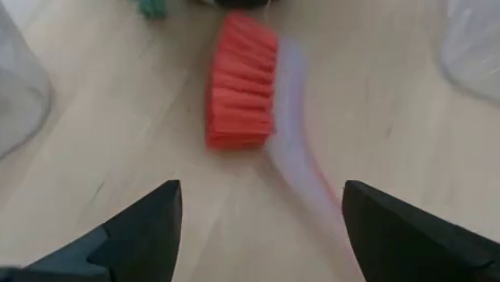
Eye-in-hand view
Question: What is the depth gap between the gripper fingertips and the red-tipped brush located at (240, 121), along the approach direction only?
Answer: 6.5 centimetres

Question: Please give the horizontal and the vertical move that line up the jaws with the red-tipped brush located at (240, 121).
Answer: left by 0.2 centimetres, up by 0.5 centimetres

